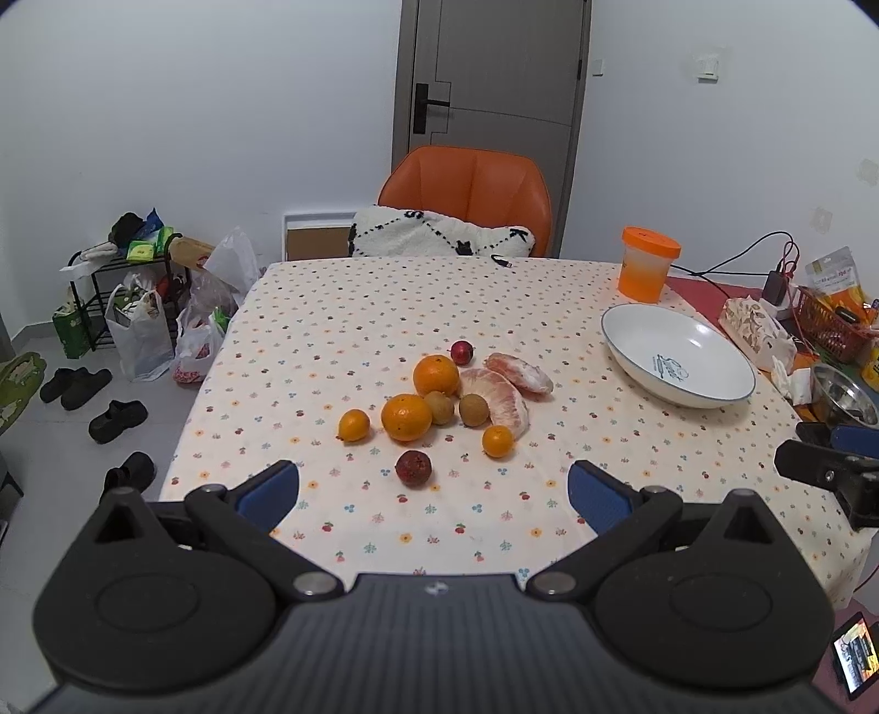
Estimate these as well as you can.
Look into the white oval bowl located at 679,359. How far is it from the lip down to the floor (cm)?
3
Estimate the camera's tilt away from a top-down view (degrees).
56
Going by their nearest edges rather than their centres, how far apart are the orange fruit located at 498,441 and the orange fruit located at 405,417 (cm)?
4
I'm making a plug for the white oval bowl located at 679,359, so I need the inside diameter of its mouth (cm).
19
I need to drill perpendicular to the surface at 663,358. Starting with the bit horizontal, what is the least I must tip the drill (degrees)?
88
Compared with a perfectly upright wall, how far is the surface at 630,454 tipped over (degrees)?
90
